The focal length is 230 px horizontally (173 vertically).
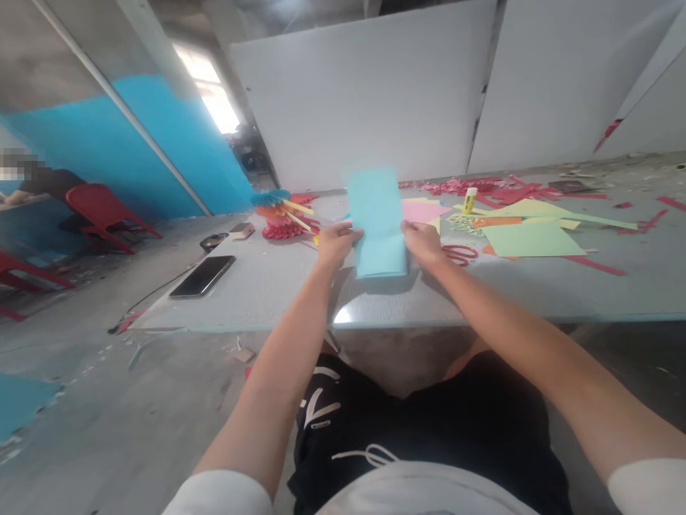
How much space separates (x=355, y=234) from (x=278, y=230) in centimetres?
31.5

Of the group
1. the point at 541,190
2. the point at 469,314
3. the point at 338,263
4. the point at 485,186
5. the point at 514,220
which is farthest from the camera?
the point at 485,186

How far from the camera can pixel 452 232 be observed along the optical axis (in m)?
0.559

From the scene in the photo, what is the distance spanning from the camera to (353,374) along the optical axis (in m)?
0.631

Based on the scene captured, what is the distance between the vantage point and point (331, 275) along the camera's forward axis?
0.384 metres

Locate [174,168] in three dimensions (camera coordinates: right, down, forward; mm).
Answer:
(-2237, -1574, 3120)

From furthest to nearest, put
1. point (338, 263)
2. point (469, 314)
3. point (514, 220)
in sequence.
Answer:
point (514, 220), point (338, 263), point (469, 314)

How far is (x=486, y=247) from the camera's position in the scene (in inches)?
19.01

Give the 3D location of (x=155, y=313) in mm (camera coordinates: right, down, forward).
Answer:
(-372, 149, 466)

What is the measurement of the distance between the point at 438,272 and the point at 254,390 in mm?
316

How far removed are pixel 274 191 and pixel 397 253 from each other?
46.2 cm

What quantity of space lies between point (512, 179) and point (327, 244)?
2.897 ft

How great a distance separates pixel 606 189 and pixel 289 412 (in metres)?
1.082

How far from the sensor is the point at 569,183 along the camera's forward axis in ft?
2.405

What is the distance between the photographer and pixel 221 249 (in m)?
0.668

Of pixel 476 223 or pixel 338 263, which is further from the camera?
pixel 476 223

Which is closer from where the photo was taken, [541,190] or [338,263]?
[338,263]

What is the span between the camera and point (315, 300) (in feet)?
1.143

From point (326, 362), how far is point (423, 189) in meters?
0.858

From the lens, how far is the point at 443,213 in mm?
662

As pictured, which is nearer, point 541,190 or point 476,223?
point 476,223

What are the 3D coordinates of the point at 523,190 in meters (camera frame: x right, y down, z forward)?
(0.595, -0.292, 0.727)

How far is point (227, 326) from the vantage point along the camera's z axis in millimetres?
402
